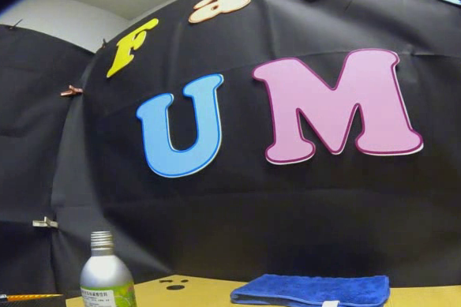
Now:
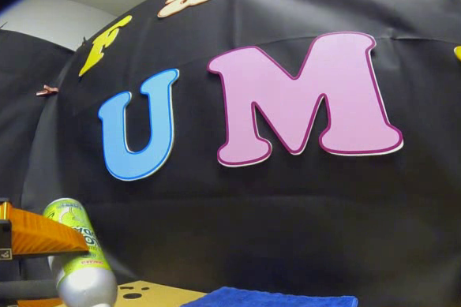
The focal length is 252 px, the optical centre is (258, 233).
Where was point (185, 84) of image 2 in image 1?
[228, 89]
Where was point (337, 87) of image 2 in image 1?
[369, 97]
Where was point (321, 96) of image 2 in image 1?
[356, 105]
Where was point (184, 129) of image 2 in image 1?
[230, 130]
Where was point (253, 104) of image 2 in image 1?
[297, 110]
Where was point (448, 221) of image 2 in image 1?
[460, 210]
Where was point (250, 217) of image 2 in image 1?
[295, 208]
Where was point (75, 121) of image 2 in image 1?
[108, 121]
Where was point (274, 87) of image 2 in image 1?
[315, 96]
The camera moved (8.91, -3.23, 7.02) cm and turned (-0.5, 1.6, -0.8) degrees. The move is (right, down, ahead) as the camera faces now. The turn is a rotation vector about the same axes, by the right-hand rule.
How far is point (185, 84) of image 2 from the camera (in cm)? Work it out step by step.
Same point in image 1: (228, 89)
Lens distortion: too large to triangulate
Depth ~ 48.8 cm
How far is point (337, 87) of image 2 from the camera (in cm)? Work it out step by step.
Same point in image 1: (369, 97)
Lens distortion: too large to triangulate
Depth ~ 37.3 cm
